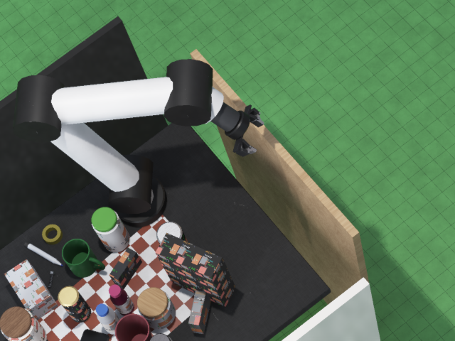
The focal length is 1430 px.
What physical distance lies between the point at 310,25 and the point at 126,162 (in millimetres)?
1460

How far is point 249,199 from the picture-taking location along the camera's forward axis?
12.139 ft

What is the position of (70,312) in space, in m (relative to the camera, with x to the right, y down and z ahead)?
(-0.389, 0.354, 3.561)

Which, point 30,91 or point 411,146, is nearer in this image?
point 30,91

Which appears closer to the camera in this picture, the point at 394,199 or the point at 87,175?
the point at 87,175

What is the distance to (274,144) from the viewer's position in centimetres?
350.6

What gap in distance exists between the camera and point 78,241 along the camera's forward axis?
11.937 ft

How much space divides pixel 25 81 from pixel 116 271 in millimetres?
602

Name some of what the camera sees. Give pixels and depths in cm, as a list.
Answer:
- box (195, 268): 340.9 cm

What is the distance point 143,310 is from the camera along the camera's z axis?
3.513 m

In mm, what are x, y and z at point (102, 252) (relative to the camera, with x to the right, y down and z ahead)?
(-324, 212, 3704)

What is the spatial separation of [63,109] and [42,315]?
2.185 feet

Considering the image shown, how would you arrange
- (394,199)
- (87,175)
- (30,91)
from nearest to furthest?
(30,91)
(87,175)
(394,199)

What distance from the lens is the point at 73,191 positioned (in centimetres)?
422.3

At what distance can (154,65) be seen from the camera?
15.933 feet

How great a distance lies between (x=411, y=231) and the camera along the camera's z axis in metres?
4.462

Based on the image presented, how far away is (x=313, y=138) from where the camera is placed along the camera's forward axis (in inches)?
183.02

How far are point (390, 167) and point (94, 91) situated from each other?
1567 mm
